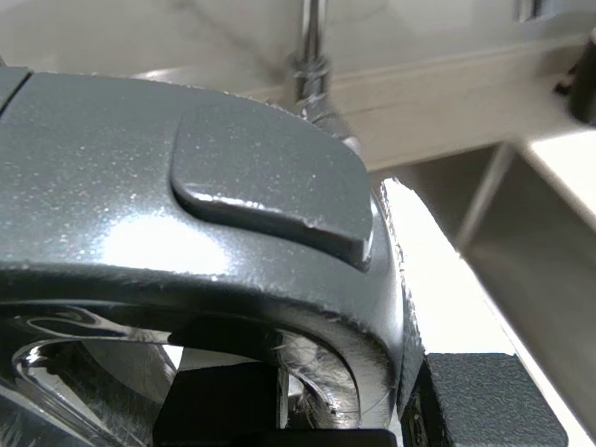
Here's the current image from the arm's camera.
The tap located at (312, 35) or the point at (515, 306), which one's closer?
Answer: The tap located at (312, 35).
Quick check: how far is the tap located at (312, 35) from the point at (434, 57) in inches?
Answer: Approx. 8.4 inches.
I want to know how far the point at (570, 335) is from the camera. Measure in inches.
Answer: Approx. 22.1 inches.
What's the depth to the point at (537, 229) in inches?
Answer: Approx. 22.6 inches.
If I drew a straight line from the point at (515, 306) to the point at (537, 229), how long would it be in inches?
Answer: Approx. 4.8 inches.
Report the depth value at the point at (582, 173). Measure in inches.
Answer: Approx. 21.2 inches.
How far is the point at (59, 65) away from the point at (570, 335) in inches?
Answer: Approx. 23.9 inches.
